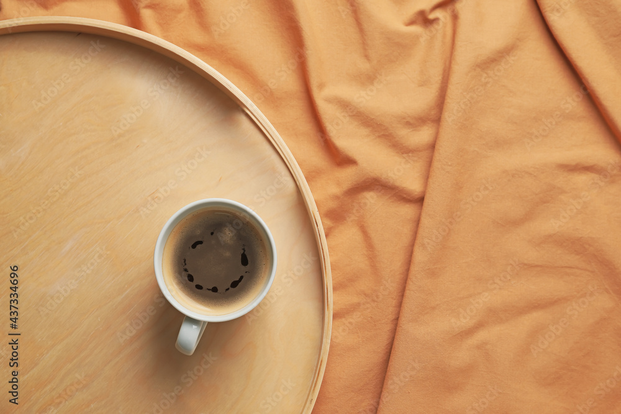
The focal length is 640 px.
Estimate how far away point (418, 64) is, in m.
0.570
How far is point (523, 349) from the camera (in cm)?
55.3
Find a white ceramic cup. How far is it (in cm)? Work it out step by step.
Position in the image: (197, 318)
Edges: (182, 352), (234, 201)
Size in the image = sqrt((234 - 182)**2 + (352 - 201)**2) = 160 px
Real size ~ 10.0 cm
Distance from the camera = focal length * real size / size in the image = 640 * 10.0 / 160 = 40.0 cm
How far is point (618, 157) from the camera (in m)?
0.565
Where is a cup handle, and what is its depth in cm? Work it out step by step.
Position in the image: (190, 335)
Edges: (182, 353), (195, 319)
Size in the image = sqrt((195 - 182)**2 + (353 - 319)**2) = 36 px
Real size ~ 2.2 cm
Distance from the camera = focal length * real size / size in the image = 640 * 2.2 / 36 = 39.1 cm
